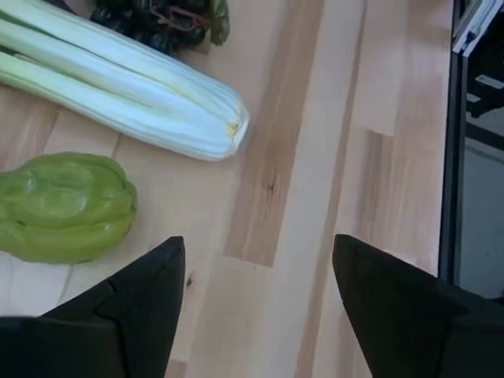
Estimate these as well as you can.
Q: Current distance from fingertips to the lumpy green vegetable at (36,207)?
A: approx. 5 in
